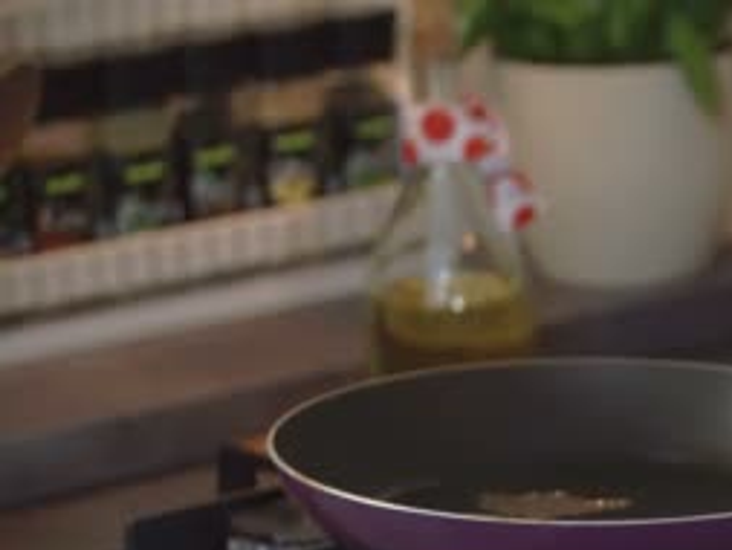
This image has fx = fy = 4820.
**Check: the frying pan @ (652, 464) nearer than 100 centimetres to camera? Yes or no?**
No.

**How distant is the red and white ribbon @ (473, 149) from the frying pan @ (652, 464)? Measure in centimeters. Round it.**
~24 centimetres.

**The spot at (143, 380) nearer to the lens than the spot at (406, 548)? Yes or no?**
No.

